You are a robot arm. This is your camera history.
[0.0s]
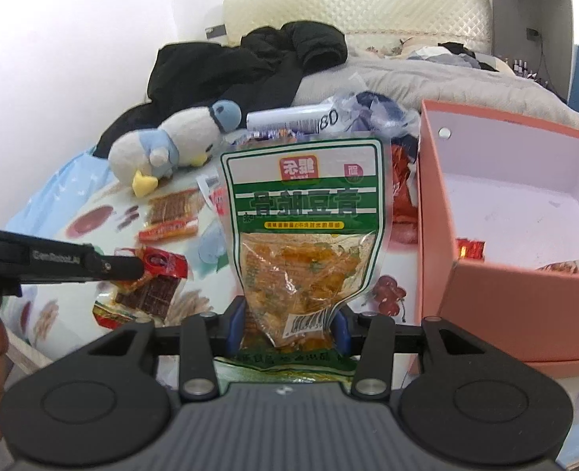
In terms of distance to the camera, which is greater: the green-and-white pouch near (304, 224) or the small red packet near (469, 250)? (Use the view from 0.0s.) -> small red packet
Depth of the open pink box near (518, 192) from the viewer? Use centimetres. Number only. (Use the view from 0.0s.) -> 34.8
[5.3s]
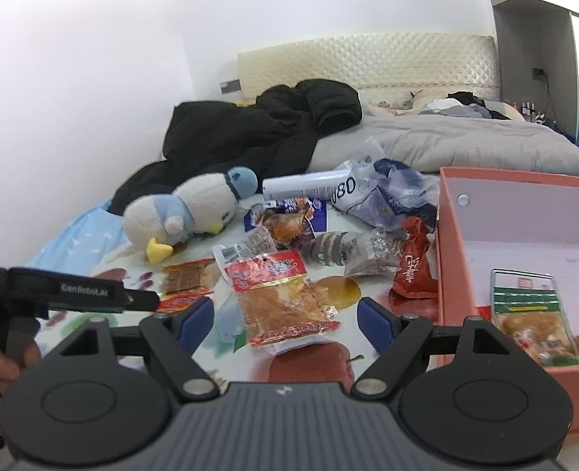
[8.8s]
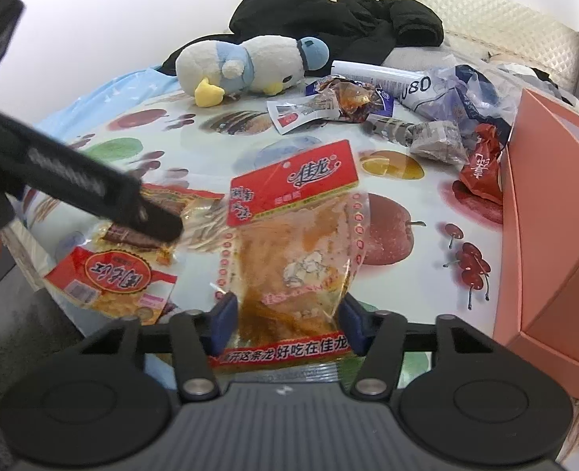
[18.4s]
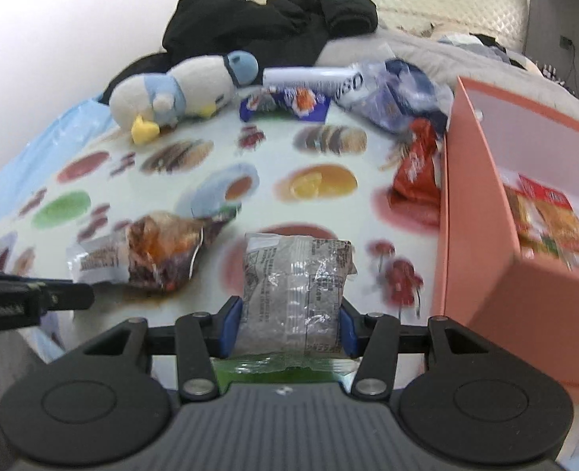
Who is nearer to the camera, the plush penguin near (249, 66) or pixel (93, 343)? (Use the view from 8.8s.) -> pixel (93, 343)
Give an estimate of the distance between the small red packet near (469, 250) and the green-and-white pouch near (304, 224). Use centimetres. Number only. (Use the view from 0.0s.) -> 20.2
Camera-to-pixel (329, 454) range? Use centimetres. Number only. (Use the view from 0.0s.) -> 3.9
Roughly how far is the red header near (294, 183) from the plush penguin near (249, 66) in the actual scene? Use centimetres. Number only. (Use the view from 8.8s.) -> 34.5
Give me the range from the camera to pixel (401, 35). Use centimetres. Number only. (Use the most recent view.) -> 64.1
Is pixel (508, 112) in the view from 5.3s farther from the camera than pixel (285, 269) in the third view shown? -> Yes
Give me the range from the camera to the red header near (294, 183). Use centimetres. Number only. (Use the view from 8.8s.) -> 17.8
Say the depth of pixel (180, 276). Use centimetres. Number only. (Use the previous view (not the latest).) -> 18.0
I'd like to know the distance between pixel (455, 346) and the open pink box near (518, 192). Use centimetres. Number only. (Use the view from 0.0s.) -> 42.0
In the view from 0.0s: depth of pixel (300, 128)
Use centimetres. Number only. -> 56.0
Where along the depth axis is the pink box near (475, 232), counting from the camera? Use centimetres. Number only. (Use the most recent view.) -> 14.0
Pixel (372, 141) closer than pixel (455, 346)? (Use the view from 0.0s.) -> No
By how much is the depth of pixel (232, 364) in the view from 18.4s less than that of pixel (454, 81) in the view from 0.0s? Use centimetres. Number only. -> 52.1
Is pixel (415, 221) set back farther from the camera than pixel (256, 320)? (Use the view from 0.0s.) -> Yes
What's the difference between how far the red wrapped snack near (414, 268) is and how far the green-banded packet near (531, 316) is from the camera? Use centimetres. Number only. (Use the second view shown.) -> 11.1
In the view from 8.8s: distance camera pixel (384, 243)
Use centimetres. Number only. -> 20.7
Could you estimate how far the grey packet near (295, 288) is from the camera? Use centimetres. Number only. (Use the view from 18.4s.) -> 12.6
